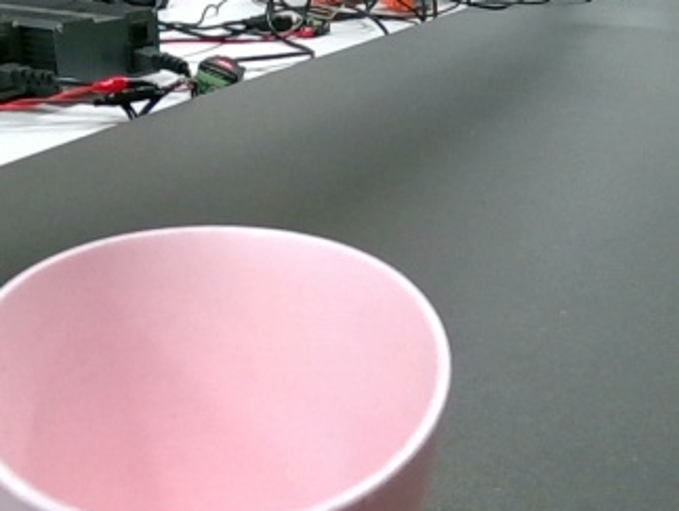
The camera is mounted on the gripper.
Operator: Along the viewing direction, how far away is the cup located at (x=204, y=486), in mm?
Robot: 157 millimetres
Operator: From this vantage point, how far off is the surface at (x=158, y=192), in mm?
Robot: 413 millimetres
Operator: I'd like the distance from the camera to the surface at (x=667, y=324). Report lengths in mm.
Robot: 305 millimetres
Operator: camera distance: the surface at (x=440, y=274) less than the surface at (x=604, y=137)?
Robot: yep
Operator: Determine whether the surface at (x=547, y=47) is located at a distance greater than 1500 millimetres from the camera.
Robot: nope
